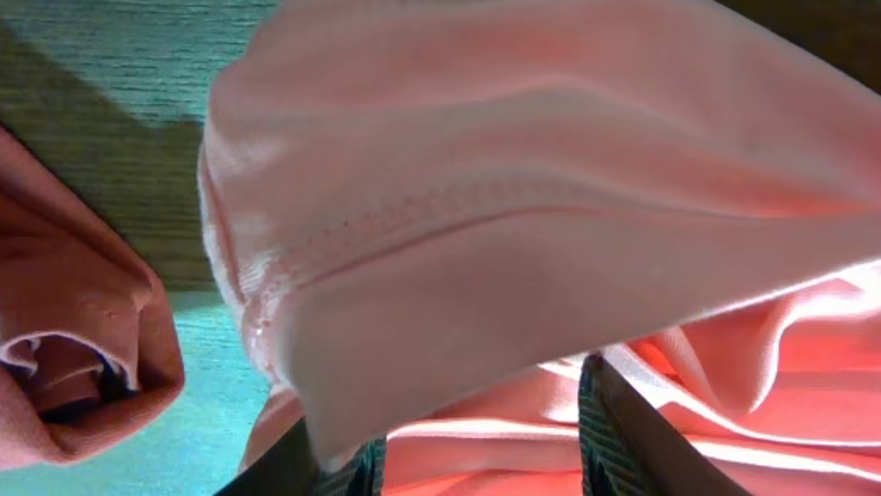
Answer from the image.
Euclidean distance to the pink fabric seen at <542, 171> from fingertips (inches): 1.9
